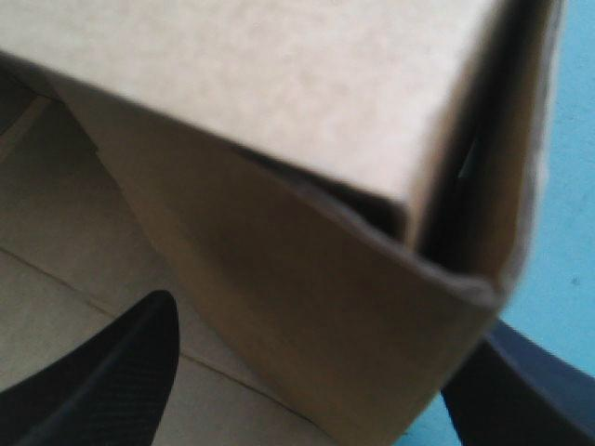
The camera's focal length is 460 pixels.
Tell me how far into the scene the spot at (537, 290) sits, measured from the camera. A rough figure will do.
About 0.22 m from the camera.
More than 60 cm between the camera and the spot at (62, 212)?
nope
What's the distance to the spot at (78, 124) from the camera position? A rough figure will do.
Roughly 0.29 m.
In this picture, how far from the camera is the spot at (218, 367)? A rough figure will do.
The camera is 0.22 m from the spot at (218, 367).
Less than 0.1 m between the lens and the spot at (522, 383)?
yep
